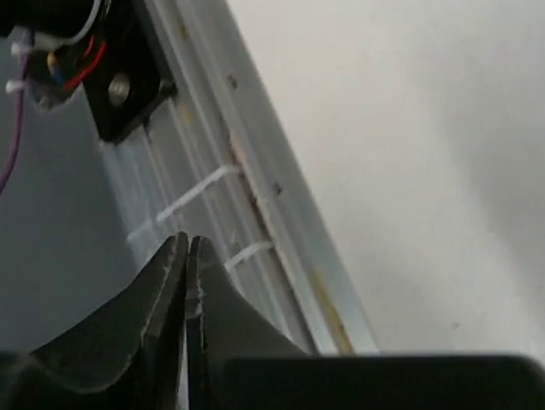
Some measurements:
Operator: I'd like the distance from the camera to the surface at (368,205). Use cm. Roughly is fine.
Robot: 28 cm
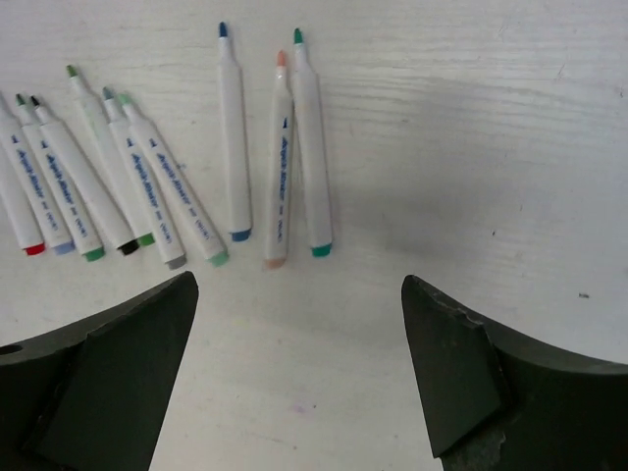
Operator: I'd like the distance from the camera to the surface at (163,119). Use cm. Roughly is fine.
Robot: 22 cm
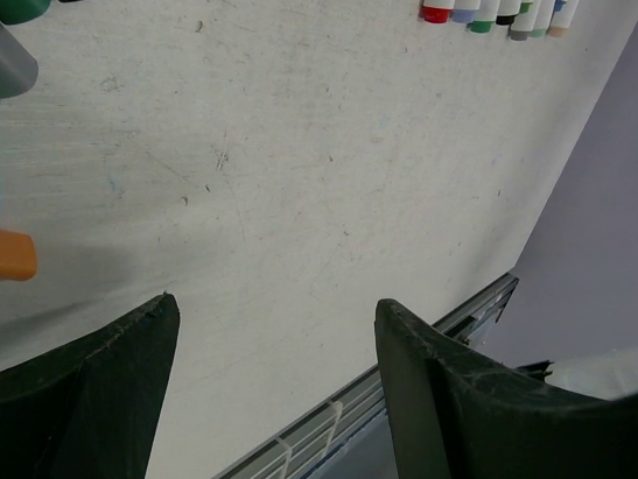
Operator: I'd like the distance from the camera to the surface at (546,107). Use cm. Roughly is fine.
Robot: 46 cm
